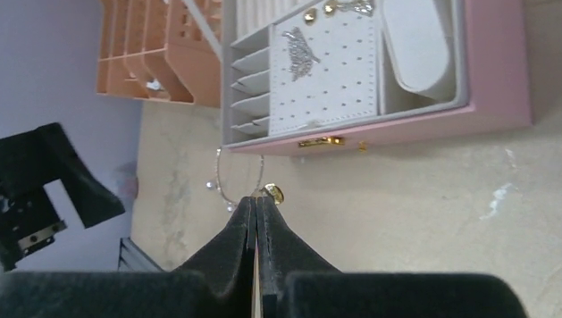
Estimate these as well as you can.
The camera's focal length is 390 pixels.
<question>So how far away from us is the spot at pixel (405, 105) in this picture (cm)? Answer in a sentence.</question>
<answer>I'd estimate 23.5 cm.</answer>
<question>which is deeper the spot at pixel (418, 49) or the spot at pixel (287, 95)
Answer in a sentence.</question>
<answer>The spot at pixel (287, 95) sits farther back.</answer>
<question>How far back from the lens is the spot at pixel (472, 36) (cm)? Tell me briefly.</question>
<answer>Close to 19.7 cm.</answer>
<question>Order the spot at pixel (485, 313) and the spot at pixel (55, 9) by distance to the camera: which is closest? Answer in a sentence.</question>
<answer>It looks like the spot at pixel (485, 313) is nearer.</answer>
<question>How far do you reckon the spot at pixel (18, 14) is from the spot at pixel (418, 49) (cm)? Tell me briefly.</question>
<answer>Roughly 70.1 cm in a straight line.</answer>
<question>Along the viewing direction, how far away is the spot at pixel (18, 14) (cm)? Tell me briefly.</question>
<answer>Roughly 63.8 cm from the viewpoint.</answer>
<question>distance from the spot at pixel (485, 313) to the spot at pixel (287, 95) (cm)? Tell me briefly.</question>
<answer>Just about 27.8 cm.</answer>
